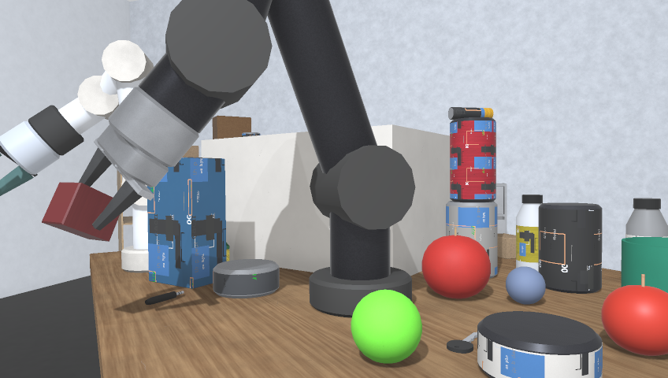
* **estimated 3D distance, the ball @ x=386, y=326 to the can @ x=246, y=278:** 0.261 metres
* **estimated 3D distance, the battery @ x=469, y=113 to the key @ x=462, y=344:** 0.381 metres
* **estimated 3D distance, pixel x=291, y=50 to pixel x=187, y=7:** 0.122 metres
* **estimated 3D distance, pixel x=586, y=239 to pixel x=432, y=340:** 0.280 metres
